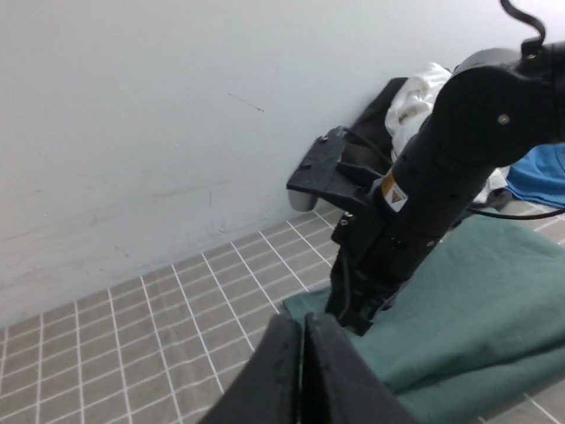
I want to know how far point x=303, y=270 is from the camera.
approximately 0.705 m
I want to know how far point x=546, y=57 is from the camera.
approximately 0.288 m
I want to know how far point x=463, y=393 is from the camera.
approximately 0.446 m
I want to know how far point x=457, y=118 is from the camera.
approximately 0.311 m
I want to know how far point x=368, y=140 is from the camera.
approximately 0.789 m
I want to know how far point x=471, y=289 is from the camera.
approximately 0.551 m
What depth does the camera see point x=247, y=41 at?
approximately 0.699 m
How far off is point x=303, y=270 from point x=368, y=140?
approximately 0.226 m
